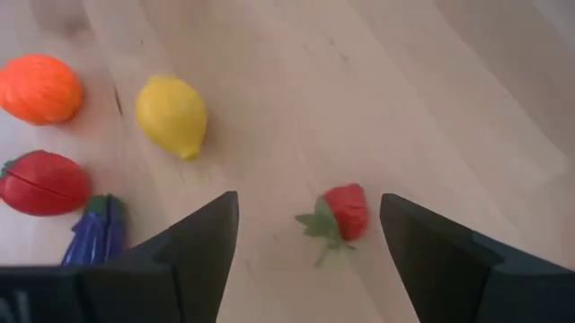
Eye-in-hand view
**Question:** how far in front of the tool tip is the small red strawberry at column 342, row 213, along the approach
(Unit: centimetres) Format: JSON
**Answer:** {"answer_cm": 4.3}

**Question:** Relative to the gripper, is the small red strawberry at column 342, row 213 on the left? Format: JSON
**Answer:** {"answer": false}

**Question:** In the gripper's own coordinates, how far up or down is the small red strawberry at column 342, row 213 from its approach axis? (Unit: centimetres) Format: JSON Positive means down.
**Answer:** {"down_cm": 2.7}

